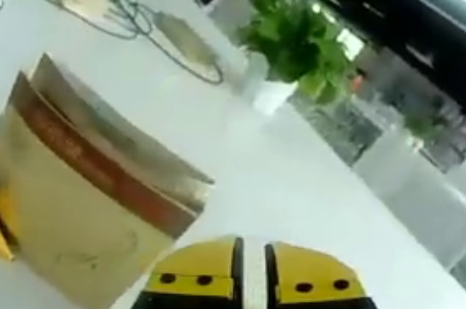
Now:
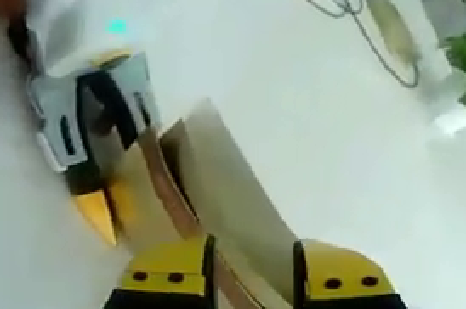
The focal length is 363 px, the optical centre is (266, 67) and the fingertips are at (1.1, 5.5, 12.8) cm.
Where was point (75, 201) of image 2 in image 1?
out of view
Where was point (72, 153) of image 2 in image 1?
out of view
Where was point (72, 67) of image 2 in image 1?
out of view
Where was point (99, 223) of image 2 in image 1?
out of view
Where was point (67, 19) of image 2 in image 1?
out of view
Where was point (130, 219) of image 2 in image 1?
[17, 227]
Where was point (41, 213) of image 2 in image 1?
out of view
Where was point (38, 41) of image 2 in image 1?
out of view
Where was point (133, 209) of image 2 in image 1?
[16, 215]
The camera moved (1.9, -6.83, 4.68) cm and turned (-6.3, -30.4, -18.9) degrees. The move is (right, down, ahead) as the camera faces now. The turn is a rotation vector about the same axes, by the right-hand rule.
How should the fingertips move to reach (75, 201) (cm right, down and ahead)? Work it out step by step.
Match in image 1: out of view, so can't triangulate
Depth by eye ≈ 21.5 cm
Right of the camera ≈ -13.3 cm
Down from the camera ≈ 9.3 cm
From the fingertips = (right, down, depth) - fingertips = (-13.3, 9.3, 21.5) - (1.1, 5.5, 12.8) = (-14.4, 3.8, 8.7) cm
If I closed now, would that point be between the fingertips? no
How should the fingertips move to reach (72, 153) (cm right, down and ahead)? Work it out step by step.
Match in image 1: out of view, so can't triangulate
Depth by eye ≈ 21.3 cm
Right of the camera ≈ -13.0 cm
Down from the camera ≈ 5.8 cm
From the fingertips = (right, down, depth) - fingertips = (-13.0, 5.8, 21.3) - (1.1, 5.5, 12.8) = (-14.1, 0.3, 8.5) cm
If I closed now, would that point be between the fingertips? no
